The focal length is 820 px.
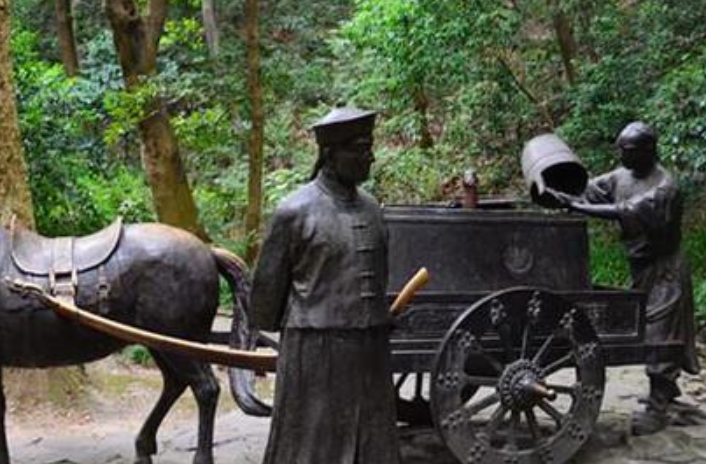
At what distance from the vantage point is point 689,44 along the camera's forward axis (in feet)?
40.1

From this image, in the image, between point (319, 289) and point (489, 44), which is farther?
point (489, 44)

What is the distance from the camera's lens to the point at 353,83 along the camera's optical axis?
15.6 metres

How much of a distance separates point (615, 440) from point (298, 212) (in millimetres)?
3244

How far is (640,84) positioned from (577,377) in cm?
759

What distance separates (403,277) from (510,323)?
672mm

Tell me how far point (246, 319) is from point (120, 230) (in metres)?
0.93

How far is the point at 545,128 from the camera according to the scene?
13967mm

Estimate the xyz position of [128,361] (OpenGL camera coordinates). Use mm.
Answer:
(-2245, -1297, -8045)

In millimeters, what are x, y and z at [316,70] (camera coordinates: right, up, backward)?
(-720, 3069, -15929)

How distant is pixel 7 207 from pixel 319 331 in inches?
147

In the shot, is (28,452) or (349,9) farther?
(349,9)

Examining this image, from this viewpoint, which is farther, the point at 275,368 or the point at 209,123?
the point at 209,123

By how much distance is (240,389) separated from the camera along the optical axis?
185 inches

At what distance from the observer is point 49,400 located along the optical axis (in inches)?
251

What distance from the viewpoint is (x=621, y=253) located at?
11617mm

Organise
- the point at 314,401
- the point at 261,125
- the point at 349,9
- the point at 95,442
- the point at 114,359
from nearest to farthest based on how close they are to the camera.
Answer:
1. the point at 314,401
2. the point at 95,442
3. the point at 114,359
4. the point at 261,125
5. the point at 349,9

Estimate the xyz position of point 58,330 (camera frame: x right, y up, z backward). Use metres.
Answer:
(-1.71, -0.57, -4.63)

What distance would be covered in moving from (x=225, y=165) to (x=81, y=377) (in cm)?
1160

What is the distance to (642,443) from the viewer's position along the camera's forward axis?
569 centimetres

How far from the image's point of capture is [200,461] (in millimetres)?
4849

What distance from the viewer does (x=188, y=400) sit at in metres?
7.08

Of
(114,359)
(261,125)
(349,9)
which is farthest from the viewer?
(349,9)
